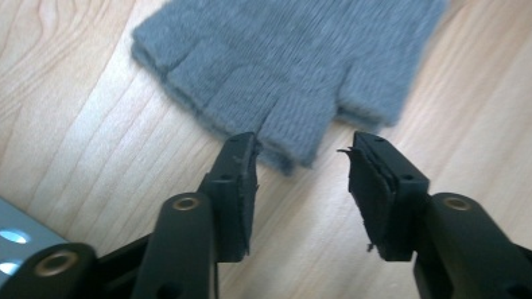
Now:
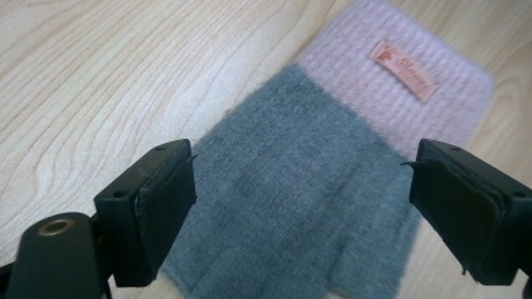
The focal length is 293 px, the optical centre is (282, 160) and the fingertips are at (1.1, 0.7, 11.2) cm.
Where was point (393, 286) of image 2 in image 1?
[398, 101]
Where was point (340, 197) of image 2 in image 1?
[347, 15]
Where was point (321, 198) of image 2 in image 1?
[328, 15]
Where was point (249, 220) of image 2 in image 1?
[259, 39]
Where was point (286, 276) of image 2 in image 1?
[297, 91]
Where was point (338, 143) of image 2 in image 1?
out of view
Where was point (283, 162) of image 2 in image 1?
out of view
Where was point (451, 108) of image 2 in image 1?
out of view
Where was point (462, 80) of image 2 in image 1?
out of view
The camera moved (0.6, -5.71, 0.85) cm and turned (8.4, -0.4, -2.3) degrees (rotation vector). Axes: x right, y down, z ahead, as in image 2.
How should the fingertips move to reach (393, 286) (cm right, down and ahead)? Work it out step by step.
Match in image 1: (398, 101)
Lens distortion: small
Corrected for the turn = (398, 101) rotated by (-8.4, 0.4, 2.3) degrees = (400, 149)
Shift in y = 149 - 286 = -137 px
Pixels from centre = 149 - 160 = -11 px
Depth = (focal length * move down - pixels from centre * move ahead) / shift = (293 * (-5.71) - (-11) * 0.85) / (-137) = (-1673.03 - (-9.35)) / (-137) = -1663.68 / (-137) = 12.1 cm
Right of the camera = (x - centre x) * depth / focal length = (393 - 282) * 12.1 / 293 = 4.6 cm
Down from the camera = (y - centre y) * depth / focal length = (286 - 160) * 12.1 / 293 = 5.2 cm
Offset = (right, down, depth) - fingertips = (4.6, 5.2, 12.1) - (1.1, 0.7, 11.2) = (3.5, 4.5, 0.9) cm
Would closing now pinch that exact spot? no
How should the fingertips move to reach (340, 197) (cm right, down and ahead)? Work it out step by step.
Match in image 1: (347, 15)
Lens distortion: small
Corrected for the turn = (347, 15) rotated by (-8.4, 0.4, 2.3) degrees = (350, 68)
Shift in y = 68 - 197 = -129 px
Pixels from centre = 68 - 160 = -92 px
Depth = (focal length * move down - pixels from centre * move ahead) / shift = (293 * (-5.71) - (-92) * 0.85) / (-129) = (-1673.03 - (-78.2)) / (-129) = -1594.83 / (-129) = 12.4 cm
Right of the camera = (x - centre x) * depth / focal length = (340 - 282) * 12.4 / 293 = 2.5 cm
Down from the camera = (y - centre y) * depth / focal length = (197 - 160) * 12.4 / 293 = 1.6 cm
Offset = (right, down, depth) - fingertips = (2.5, 1.6, 12.4) - (1.1, 0.7, 11.2) = (1.4, 0.9, 1.2) cm
Would closing now pinch that exact spot? maybe
